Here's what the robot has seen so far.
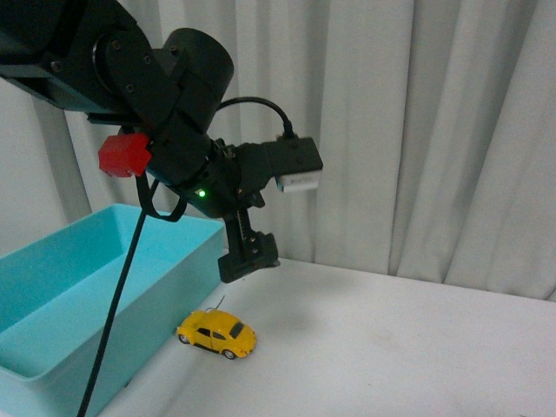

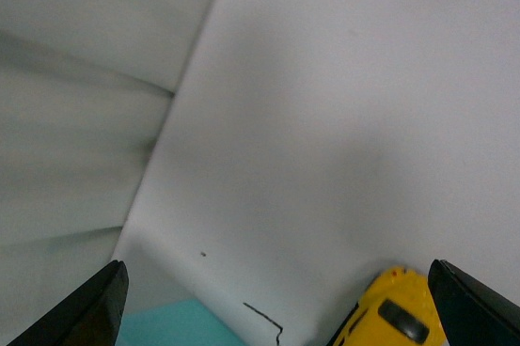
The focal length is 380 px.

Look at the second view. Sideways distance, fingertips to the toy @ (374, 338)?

For the toy @ (374, 338): 2.5 inches to the right.

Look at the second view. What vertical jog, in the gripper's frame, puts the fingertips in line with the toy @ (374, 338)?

Target offset 3.9 inches down.

